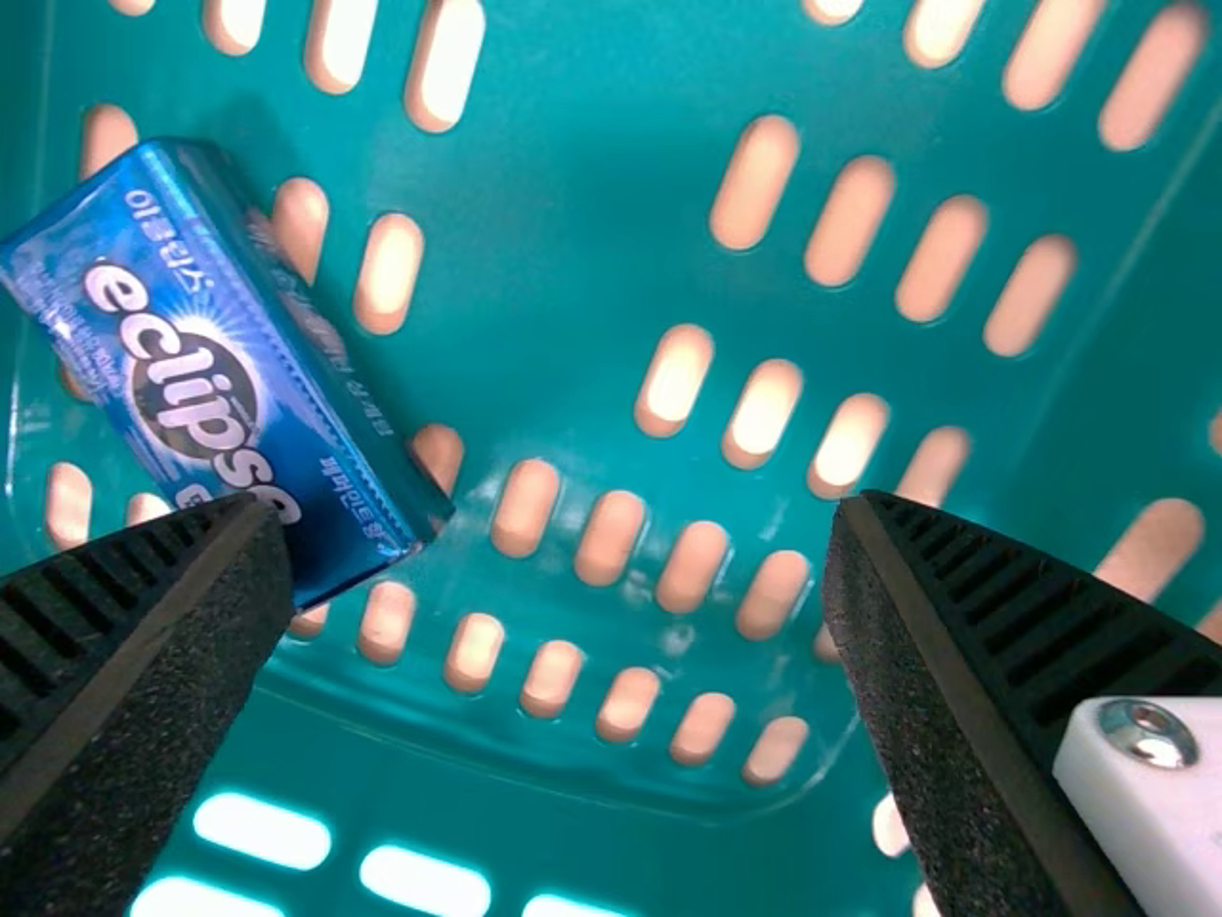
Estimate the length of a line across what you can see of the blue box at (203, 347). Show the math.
Actual size ≈ 7.7 cm
Opposite edges: (85, 182), (368, 576)
Apparent size = √((368 - 85)² + (576 - 182)²) = 485 px
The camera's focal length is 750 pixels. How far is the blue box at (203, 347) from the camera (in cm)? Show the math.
Distance = focal length × actual size / apparent size = 750 × 7.7 / 485 = 11.9 cm
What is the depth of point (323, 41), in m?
0.125
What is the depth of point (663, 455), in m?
0.147
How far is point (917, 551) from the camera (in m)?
0.102
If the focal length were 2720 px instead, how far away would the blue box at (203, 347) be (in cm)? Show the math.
Distance = focal length × actual size / apparent size = 2720 × 7.7 / 485 = 43.2 cm
